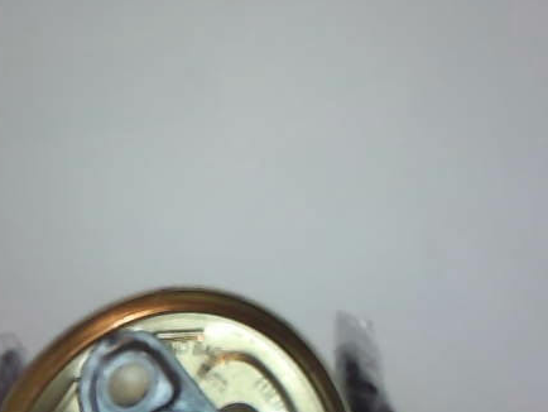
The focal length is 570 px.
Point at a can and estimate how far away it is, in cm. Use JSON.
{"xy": [206, 340], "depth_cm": 9.1}
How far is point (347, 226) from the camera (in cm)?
20.9
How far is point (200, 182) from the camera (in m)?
0.227
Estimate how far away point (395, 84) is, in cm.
25.8
